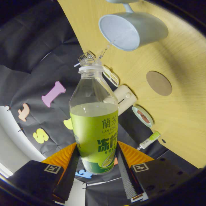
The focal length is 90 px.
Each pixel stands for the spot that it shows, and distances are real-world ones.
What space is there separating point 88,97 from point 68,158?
0.287 feet

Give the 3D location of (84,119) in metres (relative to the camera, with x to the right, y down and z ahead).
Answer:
(-0.019, 0.019, 0.094)

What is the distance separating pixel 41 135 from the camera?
832 mm

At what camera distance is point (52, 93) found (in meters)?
0.80

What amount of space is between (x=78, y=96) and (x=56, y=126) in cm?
90.0

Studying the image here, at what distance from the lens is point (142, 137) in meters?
0.74

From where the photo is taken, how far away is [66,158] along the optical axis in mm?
86

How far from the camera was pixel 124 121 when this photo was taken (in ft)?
2.45

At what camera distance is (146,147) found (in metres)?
0.73

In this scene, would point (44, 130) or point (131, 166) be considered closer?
point (131, 166)

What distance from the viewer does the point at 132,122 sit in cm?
74.2

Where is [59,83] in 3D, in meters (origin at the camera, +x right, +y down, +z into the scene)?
(-0.410, -0.218, 0.780)

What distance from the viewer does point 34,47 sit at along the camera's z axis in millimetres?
535

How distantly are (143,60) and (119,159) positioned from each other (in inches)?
12.64

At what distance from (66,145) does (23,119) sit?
0.69 metres

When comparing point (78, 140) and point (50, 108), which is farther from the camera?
point (50, 108)

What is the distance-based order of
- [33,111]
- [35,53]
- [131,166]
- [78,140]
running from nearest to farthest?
[131,166]
[78,140]
[35,53]
[33,111]
